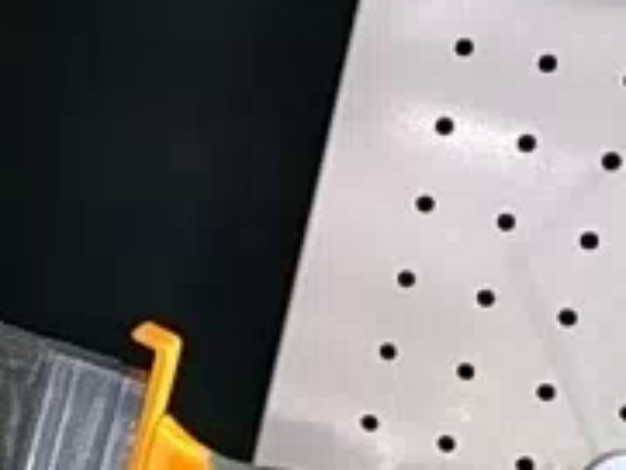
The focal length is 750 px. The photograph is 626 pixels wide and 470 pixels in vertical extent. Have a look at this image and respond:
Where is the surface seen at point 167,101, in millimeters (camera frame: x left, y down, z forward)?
(67, -62, 338)

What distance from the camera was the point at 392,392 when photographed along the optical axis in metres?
0.309

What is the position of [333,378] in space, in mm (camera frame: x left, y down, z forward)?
(-7, 56, 309)

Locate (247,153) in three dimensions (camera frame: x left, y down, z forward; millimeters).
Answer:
(31, -37, 339)

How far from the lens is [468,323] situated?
304mm

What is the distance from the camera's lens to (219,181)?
0.342 meters

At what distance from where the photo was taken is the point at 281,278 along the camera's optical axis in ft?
1.141

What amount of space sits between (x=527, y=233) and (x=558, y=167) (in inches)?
1.05

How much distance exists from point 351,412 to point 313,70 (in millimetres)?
146

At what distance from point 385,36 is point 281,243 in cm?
10.7

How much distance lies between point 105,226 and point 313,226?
0.110 metres

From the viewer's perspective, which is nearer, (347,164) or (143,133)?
(347,164)

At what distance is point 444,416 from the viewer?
31.0 centimetres

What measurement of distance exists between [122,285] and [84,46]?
11.6 centimetres

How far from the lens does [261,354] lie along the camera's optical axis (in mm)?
354

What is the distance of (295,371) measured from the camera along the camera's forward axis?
1.013 feet

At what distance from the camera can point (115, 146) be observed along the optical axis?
1.123 ft

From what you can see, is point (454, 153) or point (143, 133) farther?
point (143, 133)

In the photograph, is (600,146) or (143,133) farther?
(143,133)

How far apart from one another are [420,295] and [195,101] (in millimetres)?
130

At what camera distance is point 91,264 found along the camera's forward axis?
1.158ft
